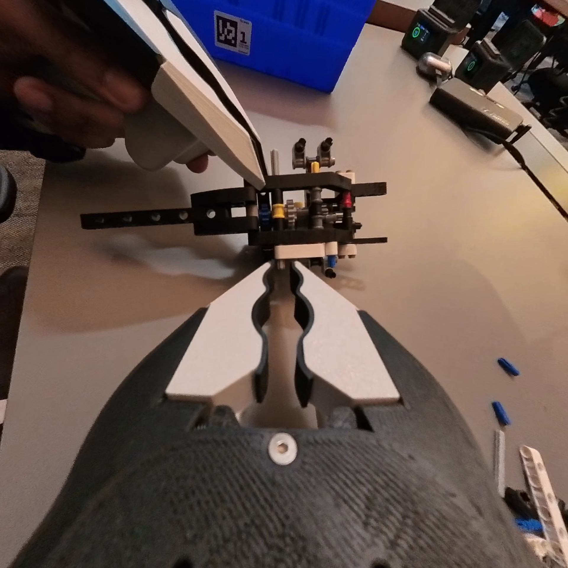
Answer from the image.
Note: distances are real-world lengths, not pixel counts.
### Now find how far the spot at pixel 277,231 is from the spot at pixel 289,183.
approx 2.9cm

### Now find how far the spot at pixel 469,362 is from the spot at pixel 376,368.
approx 17.5cm

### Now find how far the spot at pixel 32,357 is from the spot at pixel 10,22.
approx 15.2cm

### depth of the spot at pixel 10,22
I'd estimate 9.9cm.

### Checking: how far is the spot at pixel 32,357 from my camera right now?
It's about 12.7cm away.

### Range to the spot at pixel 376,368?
Roughly 7.2cm from the viewpoint.

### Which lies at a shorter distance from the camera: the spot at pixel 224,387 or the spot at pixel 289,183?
The spot at pixel 224,387 is closer to the camera.

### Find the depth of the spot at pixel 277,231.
About 14.0cm from the camera.

